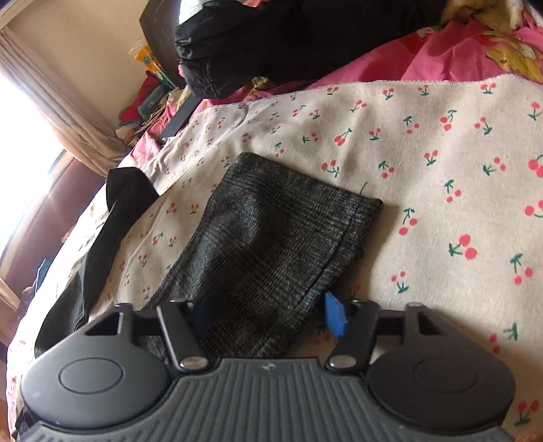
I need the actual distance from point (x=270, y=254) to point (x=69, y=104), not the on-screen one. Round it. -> Point (x=270, y=254) and point (x=69, y=104) are 234 centimeters apart.
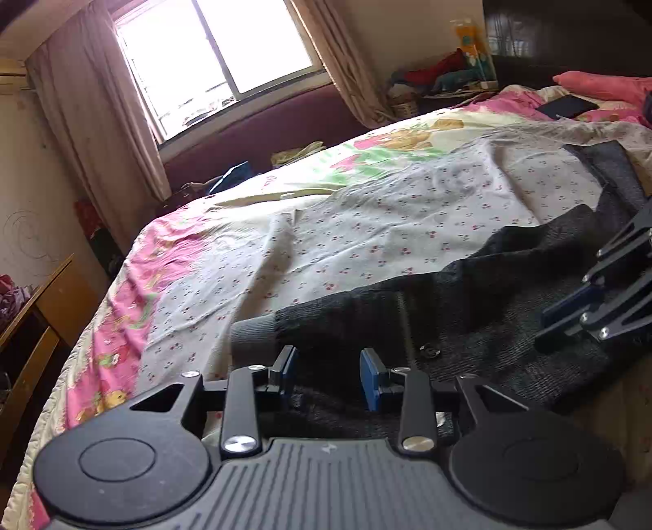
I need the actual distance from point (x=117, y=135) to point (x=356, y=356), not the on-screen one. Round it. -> Point (x=117, y=135) and point (x=356, y=356) are 236 centimeters apart.
